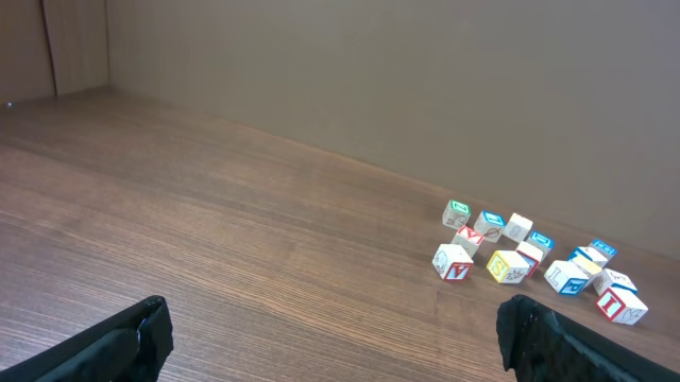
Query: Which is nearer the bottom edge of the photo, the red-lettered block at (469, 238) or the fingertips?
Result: The fingertips
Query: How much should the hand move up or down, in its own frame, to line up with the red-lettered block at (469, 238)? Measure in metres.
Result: Down: 0.17 m
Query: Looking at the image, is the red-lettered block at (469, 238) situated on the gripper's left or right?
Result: Right
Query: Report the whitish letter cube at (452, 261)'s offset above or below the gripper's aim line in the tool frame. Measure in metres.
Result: Down: 0.17 m
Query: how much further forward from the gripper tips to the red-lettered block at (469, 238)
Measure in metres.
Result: ~0.29 m
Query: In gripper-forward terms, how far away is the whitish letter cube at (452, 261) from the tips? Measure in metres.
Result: ~0.24 m
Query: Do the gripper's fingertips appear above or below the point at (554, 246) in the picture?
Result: Below
